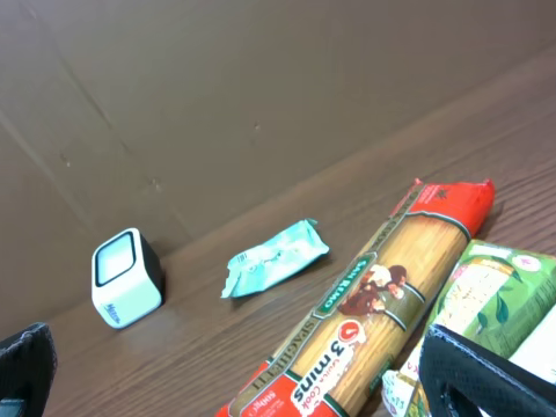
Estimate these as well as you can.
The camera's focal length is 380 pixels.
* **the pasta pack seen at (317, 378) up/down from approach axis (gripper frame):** 5.7 inches down
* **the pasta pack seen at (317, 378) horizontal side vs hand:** Right
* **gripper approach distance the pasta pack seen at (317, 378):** 4.6 inches
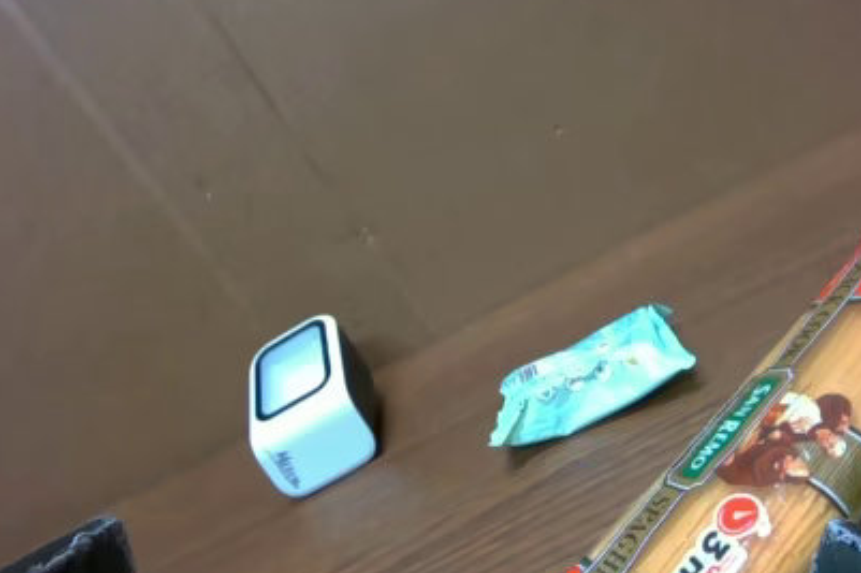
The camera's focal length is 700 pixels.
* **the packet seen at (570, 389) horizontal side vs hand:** Right
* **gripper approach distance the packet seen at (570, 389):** 11.9 inches
